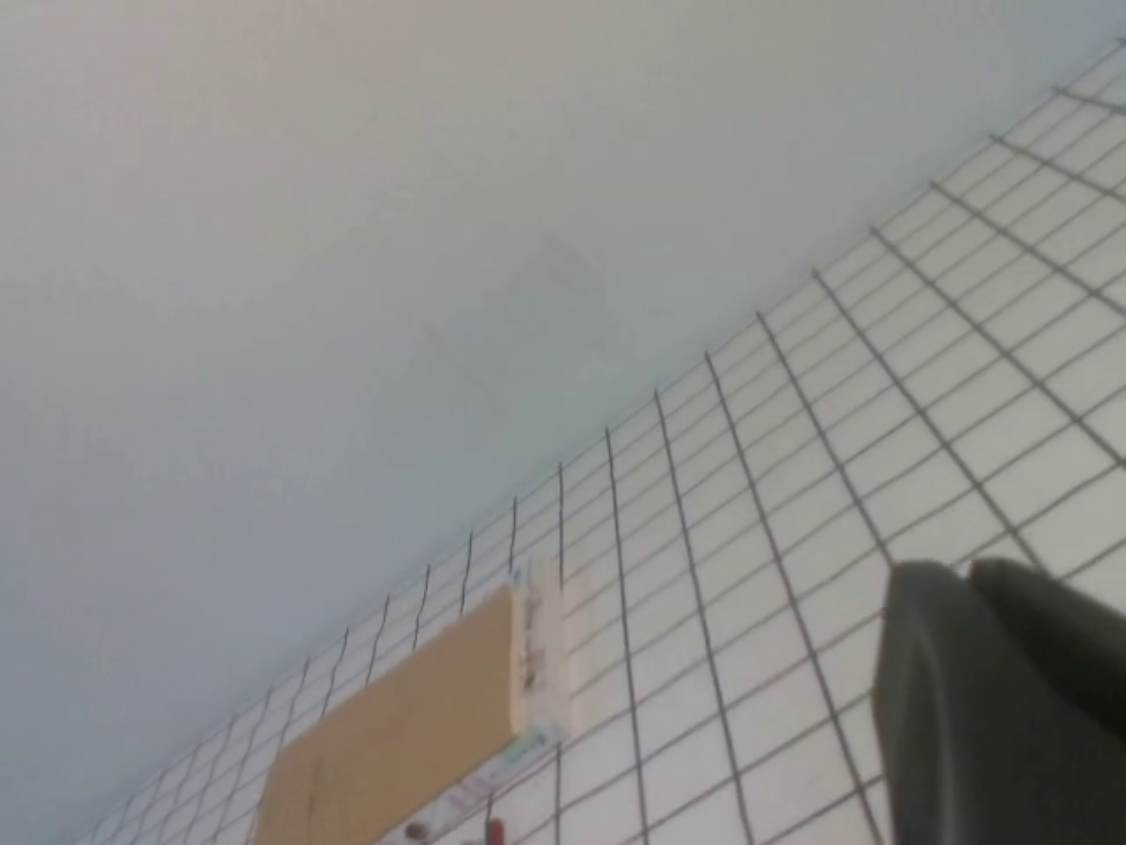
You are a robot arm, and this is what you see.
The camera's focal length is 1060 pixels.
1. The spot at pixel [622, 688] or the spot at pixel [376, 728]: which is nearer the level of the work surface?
the spot at pixel [622, 688]
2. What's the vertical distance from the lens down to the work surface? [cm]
about 27.9 cm
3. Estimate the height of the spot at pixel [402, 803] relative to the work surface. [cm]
about 2.0 cm
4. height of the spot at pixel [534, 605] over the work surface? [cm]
about 2.1 cm
